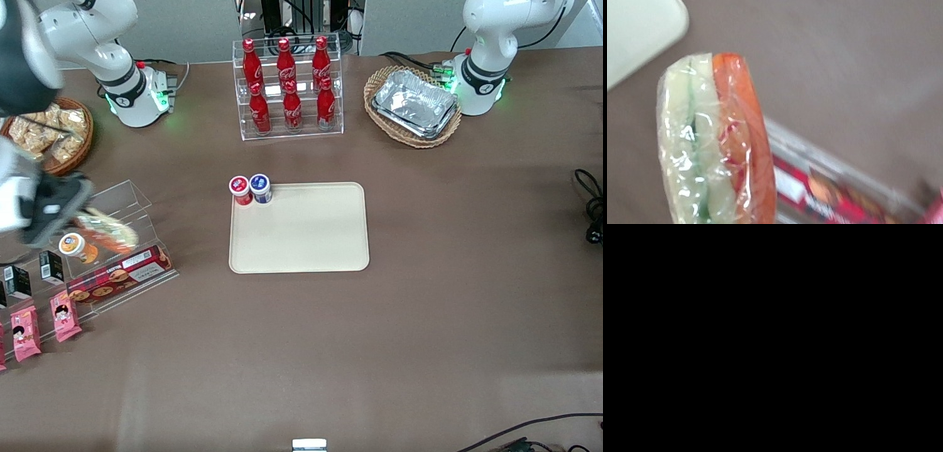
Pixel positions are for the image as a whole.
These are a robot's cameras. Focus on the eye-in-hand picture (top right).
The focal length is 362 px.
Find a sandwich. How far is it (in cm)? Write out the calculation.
Position in the image: (714, 172)
Edges: (668, 207), (775, 196)
Span in the image = √((775 − 668)² + (207 − 196)²) = 108 px
Real span ≈ 4.1 cm
Distance = focal length × real span ÷ span in the image = 362 × 4.1 ÷ 108 = 13.7 cm
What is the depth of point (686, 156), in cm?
13.9
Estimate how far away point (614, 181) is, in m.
0.54
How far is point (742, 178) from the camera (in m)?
0.14
